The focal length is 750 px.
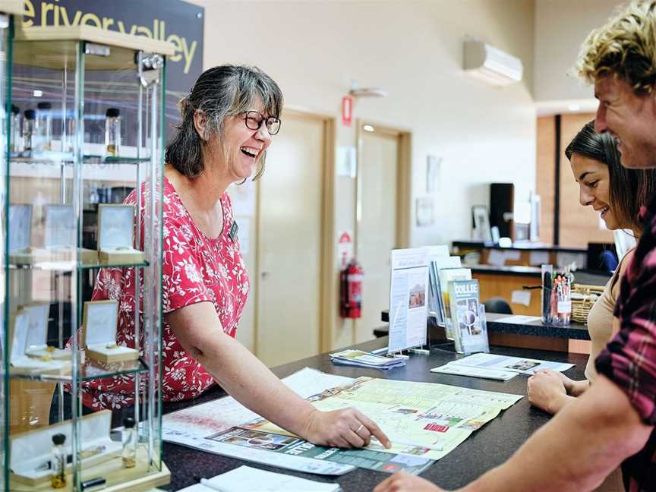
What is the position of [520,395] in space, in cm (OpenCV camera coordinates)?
(52, 40, 200)

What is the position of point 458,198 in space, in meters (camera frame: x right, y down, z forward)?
(1.49, -0.54, 8.48)

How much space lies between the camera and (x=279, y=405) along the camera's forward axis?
1.56 metres

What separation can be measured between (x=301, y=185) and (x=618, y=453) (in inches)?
197

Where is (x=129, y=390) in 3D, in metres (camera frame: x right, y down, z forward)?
(-0.36, 0.26, 1.36)

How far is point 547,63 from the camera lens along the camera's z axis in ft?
33.3

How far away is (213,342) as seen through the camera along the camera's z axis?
1582 mm

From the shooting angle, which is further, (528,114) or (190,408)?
(528,114)

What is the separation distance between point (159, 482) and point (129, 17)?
341cm

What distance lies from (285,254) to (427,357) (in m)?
3.22

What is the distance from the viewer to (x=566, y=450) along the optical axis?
0.95 metres

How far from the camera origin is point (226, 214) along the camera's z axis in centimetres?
211

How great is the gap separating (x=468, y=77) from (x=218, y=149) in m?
7.00

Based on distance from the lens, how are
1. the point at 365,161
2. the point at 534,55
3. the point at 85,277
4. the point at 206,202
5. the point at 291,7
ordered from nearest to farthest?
the point at 85,277 → the point at 206,202 → the point at 291,7 → the point at 365,161 → the point at 534,55

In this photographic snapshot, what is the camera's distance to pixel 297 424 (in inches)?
60.7

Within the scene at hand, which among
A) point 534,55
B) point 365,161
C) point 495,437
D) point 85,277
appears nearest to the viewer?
point 85,277

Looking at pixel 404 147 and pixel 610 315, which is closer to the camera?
pixel 610 315

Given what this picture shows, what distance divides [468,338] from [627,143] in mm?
1665

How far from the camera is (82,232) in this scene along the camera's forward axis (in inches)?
49.1

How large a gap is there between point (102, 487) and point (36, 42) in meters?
0.73

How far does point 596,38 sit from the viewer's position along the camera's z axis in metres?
1.09

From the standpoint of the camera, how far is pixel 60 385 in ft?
4.14
